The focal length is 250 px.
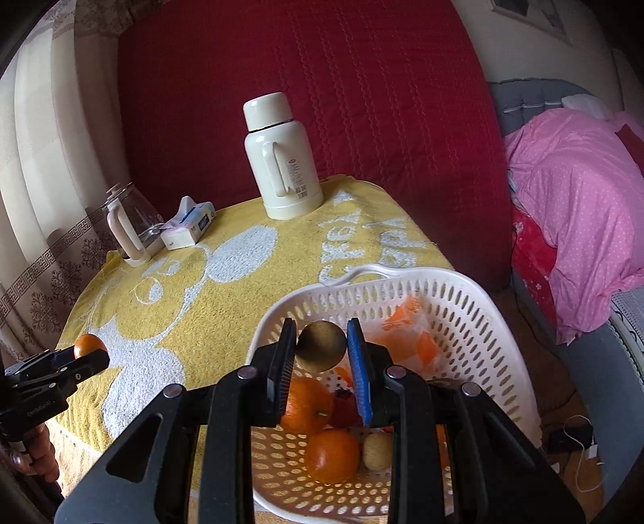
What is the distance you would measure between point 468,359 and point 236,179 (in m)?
1.021

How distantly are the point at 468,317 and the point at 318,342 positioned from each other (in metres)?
0.119

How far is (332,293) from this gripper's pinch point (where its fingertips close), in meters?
0.065

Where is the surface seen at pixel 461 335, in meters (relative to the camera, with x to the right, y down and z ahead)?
(0.111, 0.056, 0.165)

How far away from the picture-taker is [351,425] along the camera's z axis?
0.496ft

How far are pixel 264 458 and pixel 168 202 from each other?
121.0 cm

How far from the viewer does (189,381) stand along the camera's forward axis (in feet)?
0.731

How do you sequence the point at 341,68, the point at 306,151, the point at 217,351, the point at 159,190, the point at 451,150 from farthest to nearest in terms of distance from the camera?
the point at 159,190
the point at 451,150
the point at 341,68
the point at 306,151
the point at 217,351

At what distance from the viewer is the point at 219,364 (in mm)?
237

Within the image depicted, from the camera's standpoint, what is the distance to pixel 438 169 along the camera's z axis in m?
0.863

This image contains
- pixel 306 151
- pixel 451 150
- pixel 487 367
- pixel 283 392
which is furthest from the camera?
pixel 451 150

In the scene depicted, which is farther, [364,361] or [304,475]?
[304,475]

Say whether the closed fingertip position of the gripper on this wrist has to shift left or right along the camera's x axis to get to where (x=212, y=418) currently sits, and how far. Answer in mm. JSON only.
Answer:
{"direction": "left", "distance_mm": 30}

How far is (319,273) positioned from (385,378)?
249 millimetres

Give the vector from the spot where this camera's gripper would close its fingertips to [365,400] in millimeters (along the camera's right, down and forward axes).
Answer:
(14, 7, -59)

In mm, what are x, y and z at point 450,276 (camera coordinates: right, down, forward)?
(99, 9, 168)

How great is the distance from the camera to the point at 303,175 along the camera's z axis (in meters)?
0.448

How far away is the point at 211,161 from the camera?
928 mm

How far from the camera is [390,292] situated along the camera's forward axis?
19.1cm

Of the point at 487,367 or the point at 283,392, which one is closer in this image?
the point at 283,392

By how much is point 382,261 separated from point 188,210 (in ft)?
1.557

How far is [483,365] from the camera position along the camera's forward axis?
0.133m

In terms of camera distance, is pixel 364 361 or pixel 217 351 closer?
pixel 364 361

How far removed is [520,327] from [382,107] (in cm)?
111.6

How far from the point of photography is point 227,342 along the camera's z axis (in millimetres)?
261

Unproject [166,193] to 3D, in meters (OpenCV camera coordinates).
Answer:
(-0.734, -0.340, 0.993)

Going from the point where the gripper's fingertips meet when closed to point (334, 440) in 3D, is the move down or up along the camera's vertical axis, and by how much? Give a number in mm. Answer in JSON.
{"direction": "down", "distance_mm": 76}
